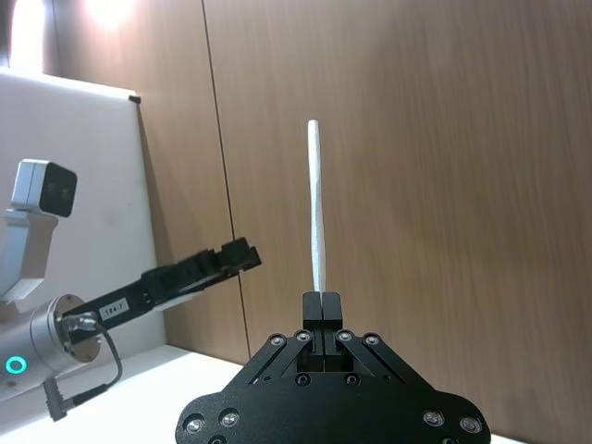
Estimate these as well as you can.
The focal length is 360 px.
| sensor-to-surface at 399,125 distance | 46.3 cm |
| measured depth of the surface at 256,53 | 63.2 cm |
| depth to the surface at 540,119 | 35.7 cm |
| viewer distance to the surface at 213,317 | 81.8 cm |
| viewer distance to the surface at 548,224 | 36.1 cm |
| the surface at 289,397 observed depth | 10.8 cm |
